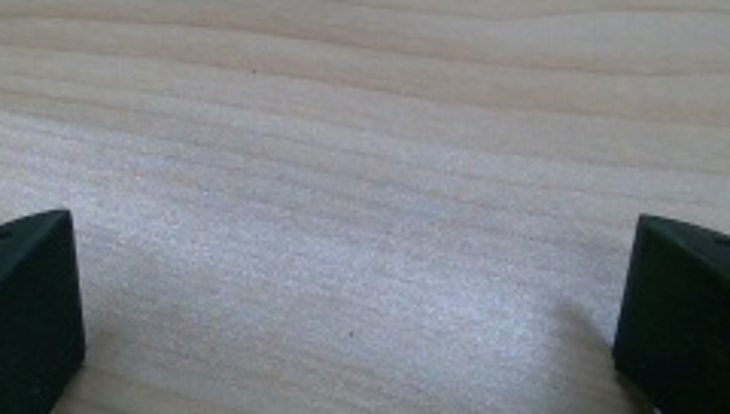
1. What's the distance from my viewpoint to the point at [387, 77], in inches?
It's 4.1 in away.
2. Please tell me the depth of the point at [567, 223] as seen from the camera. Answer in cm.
Around 9.5 cm.
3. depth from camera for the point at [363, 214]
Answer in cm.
Roughly 9.3 cm.
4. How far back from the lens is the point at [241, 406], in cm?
8.0 cm from the camera.
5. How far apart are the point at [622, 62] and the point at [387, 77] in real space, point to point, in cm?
Straight line: 3.7 cm.
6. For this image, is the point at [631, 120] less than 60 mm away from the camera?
nope
